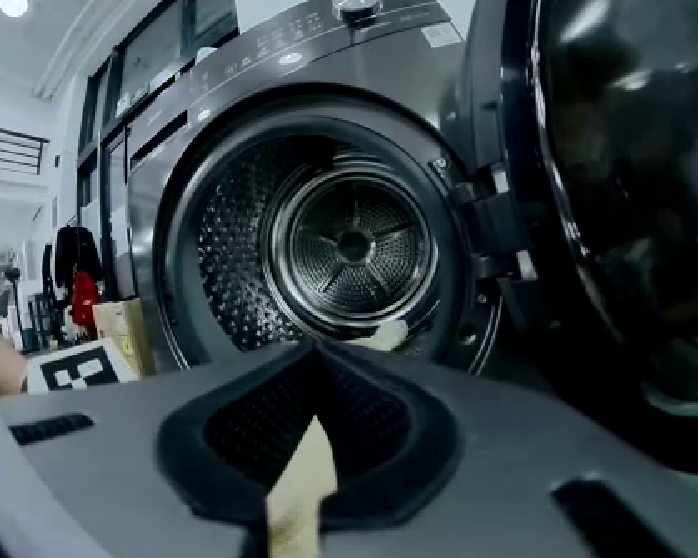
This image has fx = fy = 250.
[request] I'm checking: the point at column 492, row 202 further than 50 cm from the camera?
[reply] no
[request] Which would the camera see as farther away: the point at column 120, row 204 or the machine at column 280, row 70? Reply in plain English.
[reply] Of the point at column 120, row 204 and the machine at column 280, row 70, the one sitting further away is the point at column 120, row 204.
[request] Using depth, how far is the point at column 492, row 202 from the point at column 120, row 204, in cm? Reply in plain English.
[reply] The estimated distance from the point at column 120, row 204 to the point at column 492, row 202 is 343 cm.
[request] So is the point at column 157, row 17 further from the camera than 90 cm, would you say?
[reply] yes
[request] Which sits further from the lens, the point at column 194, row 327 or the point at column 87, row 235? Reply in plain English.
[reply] From the camera's viewpoint, the farther of the point at column 87, row 235 and the point at column 194, row 327 is the point at column 87, row 235.
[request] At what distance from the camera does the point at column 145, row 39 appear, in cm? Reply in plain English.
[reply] From the lens, the point at column 145, row 39 is about 180 cm away.
